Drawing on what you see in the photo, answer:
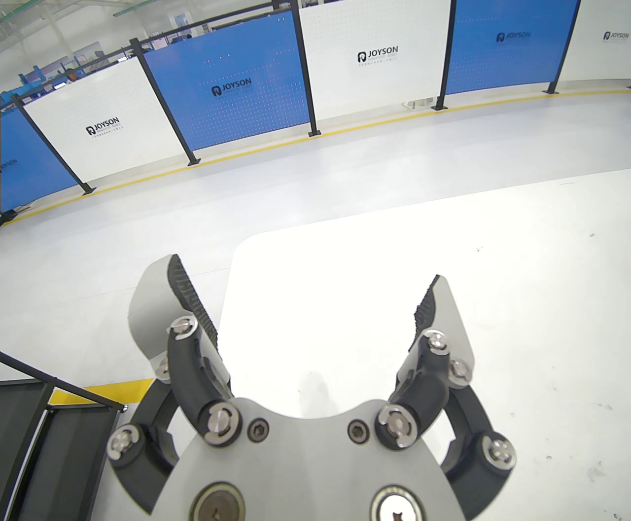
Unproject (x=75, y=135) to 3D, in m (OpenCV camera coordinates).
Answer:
(-2.443, -1.382, 2.290)

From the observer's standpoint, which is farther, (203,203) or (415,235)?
(203,203)

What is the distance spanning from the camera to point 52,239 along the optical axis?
2.16 meters

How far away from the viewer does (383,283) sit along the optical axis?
1.025 feet

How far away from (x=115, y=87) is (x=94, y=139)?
0.63m

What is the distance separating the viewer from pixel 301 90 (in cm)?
233.5

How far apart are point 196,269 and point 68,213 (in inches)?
87.16

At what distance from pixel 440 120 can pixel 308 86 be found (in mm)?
1422

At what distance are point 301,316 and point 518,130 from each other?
2.94 metres

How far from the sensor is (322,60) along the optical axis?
7.111ft

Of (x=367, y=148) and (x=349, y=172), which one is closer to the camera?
(x=349, y=172)

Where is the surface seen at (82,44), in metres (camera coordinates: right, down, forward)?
(-2.165, -2.140, 1.967)

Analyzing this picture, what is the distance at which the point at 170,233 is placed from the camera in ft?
6.12

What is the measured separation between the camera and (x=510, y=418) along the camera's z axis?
194mm

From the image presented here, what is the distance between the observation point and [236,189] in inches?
84.05

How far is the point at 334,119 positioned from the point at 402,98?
0.76 metres

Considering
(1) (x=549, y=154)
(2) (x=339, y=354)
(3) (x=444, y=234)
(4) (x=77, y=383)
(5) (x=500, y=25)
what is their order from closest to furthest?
1. (2) (x=339, y=354)
2. (3) (x=444, y=234)
3. (4) (x=77, y=383)
4. (1) (x=549, y=154)
5. (5) (x=500, y=25)

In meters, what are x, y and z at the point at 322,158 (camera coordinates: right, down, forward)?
(0.144, -1.047, 2.255)

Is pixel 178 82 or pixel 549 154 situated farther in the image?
pixel 178 82

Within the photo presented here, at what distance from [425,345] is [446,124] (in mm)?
2998

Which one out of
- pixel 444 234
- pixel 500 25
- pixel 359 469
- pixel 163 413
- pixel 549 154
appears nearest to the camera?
pixel 359 469

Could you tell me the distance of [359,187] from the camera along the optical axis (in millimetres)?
1825

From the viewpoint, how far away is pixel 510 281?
11.32 inches
